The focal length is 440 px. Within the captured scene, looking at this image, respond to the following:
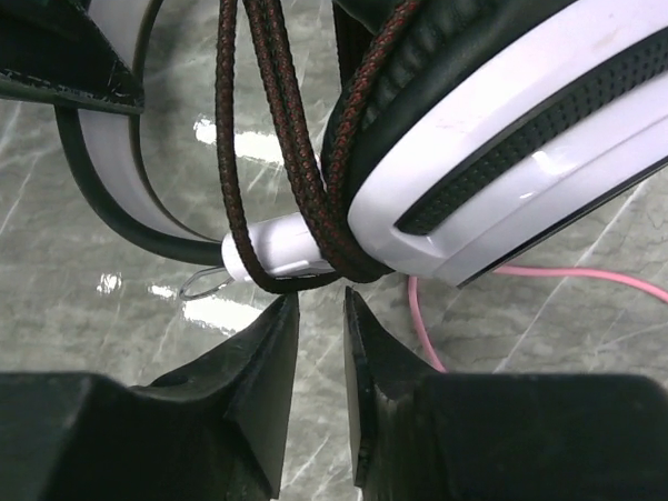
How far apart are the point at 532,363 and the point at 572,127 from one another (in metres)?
0.177

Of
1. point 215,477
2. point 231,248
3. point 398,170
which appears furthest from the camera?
point 231,248

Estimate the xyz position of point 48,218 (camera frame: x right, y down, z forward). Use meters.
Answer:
(-0.151, -0.017, 0.229)

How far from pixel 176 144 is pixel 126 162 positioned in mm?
41

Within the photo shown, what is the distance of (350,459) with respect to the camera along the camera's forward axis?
0.232 metres

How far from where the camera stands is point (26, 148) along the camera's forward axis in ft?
0.744

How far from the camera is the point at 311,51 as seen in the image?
21.7cm

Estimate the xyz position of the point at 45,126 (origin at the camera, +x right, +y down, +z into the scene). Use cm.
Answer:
(-15.1, -6.5, 22.5)

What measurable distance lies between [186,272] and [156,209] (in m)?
0.052

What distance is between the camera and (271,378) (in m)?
0.102

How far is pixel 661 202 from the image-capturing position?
0.215 m

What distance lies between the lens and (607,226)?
21.7 cm

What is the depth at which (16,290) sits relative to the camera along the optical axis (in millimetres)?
233

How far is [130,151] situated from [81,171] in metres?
0.027

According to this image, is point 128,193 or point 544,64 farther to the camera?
point 128,193

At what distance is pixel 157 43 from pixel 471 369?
232mm

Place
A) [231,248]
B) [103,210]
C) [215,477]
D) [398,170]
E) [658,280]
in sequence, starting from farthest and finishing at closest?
1. [658,280]
2. [103,210]
3. [231,248]
4. [398,170]
5. [215,477]

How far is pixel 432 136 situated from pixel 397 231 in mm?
22

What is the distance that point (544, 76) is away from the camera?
2.84 inches

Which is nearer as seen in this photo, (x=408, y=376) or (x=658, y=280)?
(x=408, y=376)

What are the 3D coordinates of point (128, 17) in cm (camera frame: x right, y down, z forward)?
(-8.9, -10.1, 18.7)

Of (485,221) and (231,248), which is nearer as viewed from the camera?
(485,221)

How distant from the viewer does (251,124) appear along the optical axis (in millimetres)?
221
